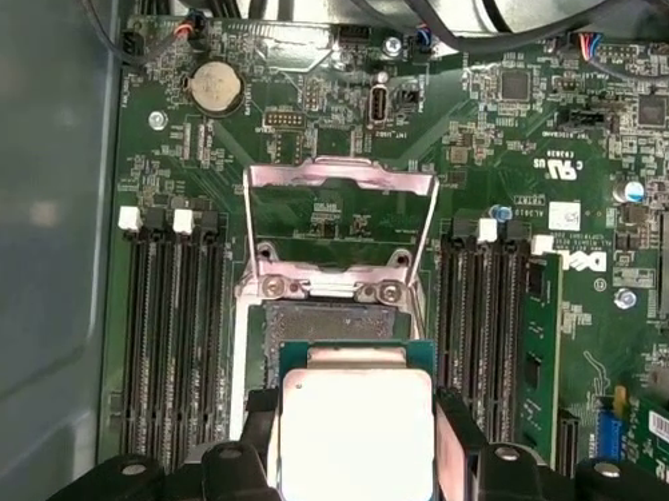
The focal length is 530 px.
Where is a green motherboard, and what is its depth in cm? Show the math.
Position in the image: (546, 152)
Endpoints: (111, 243), (661, 243)
Size in pixels = 661 − 111 = 550 px
True size ≈ 22.4 cm
Distance = focal length × true size ÷ size in pixels = 530 × 22.4 ÷ 550 = 21.6 cm
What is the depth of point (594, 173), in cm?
21.8
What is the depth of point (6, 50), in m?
0.139
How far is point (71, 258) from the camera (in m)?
0.186
